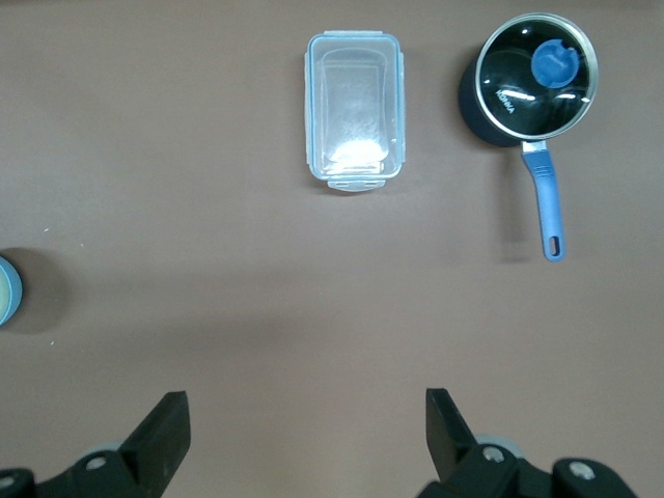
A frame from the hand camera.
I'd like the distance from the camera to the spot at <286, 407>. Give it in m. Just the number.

0.660

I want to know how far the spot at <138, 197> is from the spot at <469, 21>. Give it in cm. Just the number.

58.3

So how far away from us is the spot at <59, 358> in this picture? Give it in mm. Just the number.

641

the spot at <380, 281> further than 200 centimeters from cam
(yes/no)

no

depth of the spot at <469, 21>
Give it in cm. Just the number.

61.6

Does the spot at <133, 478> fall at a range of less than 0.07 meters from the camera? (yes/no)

no

